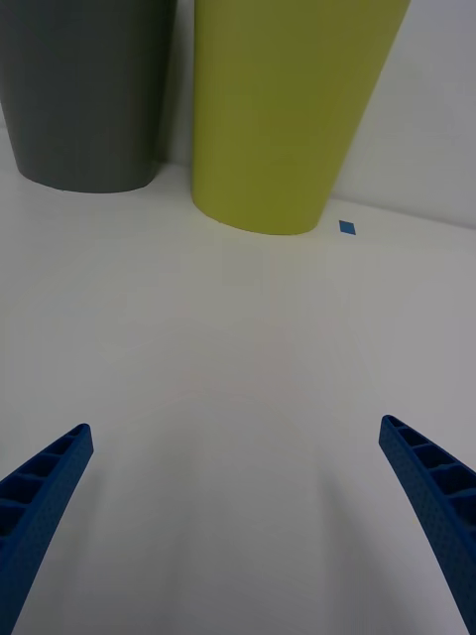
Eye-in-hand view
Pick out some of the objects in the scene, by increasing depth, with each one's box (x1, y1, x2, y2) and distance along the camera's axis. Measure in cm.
yellow-green bin: [192, 0, 410, 234]; 32.3 cm
dark gray bin: [0, 0, 177, 192]; 34.7 cm

